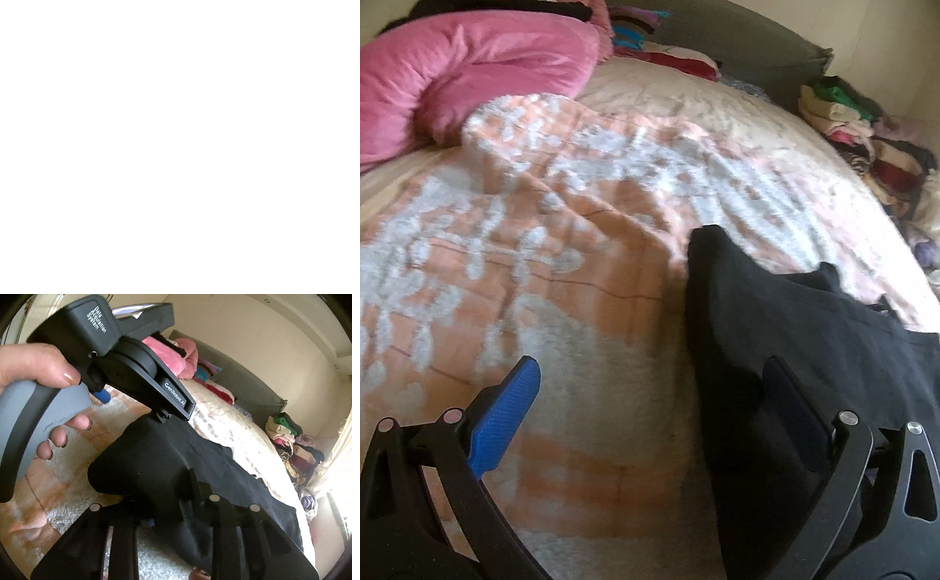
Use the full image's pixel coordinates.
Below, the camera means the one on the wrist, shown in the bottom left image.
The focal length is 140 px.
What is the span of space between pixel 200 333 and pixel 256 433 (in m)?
1.875

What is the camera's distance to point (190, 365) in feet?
4.528

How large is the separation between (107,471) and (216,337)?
7.861 ft

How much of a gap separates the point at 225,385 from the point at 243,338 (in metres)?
0.994

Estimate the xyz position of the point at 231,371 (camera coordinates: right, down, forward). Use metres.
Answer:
(0.801, -0.938, 1.611)

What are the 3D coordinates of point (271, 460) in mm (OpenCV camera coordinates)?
(541, 120, 613)

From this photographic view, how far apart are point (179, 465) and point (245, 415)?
1.734 metres

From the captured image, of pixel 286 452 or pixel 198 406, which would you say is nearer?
pixel 198 406

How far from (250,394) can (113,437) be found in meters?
1.948

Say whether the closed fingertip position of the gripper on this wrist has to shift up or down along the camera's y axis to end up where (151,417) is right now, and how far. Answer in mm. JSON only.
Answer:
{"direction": "up", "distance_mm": 63}

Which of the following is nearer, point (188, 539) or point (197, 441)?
point (188, 539)

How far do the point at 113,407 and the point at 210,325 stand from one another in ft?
7.934

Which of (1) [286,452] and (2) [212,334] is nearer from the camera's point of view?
(1) [286,452]

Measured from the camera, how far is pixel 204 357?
5.335ft

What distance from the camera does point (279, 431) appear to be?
1219 mm

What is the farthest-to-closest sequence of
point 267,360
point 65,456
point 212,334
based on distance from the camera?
point 212,334 → point 267,360 → point 65,456

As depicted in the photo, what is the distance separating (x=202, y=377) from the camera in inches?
61.67

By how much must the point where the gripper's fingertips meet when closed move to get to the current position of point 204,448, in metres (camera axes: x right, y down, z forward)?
(0.045, -0.021, 0.080)

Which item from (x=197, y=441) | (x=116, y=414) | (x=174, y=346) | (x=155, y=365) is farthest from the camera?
(x=174, y=346)

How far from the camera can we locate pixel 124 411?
0.210 metres

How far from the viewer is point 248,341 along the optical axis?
1.494 meters

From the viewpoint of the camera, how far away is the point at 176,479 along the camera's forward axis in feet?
0.372

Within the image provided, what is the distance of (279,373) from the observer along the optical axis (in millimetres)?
1481

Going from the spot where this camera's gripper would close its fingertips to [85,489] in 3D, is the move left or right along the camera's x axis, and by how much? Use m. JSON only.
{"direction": "left", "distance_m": 0.079}

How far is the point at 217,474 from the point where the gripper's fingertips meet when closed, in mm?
72

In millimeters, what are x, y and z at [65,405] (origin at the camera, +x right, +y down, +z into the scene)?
(-69, -21, 62)

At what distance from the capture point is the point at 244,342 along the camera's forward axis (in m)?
1.532
